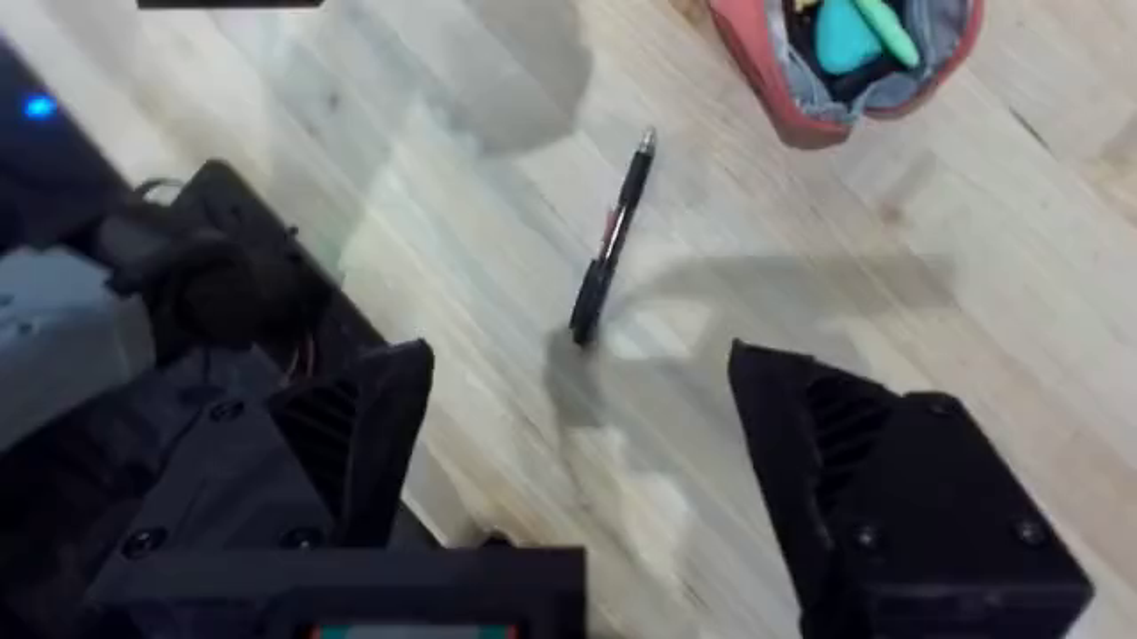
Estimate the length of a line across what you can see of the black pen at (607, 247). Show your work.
Real size ~ 14.2 cm
Opposite edges: (576, 342), (648, 129)
Size in pixels = sqrt((648 - 576)**2 + (342 - 129)**2) = 225 px
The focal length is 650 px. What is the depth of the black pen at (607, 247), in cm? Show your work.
Distance from the camera = focal length * real size / size in pixels = 650 * 14.2 / 225 = 41.0 cm
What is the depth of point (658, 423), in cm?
42.4
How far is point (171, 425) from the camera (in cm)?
49.2
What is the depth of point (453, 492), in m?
0.458
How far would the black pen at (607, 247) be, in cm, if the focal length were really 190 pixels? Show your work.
Distance from the camera = focal length * real size / size in pixels = 190 * 14.2 / 225 = 12.0 cm
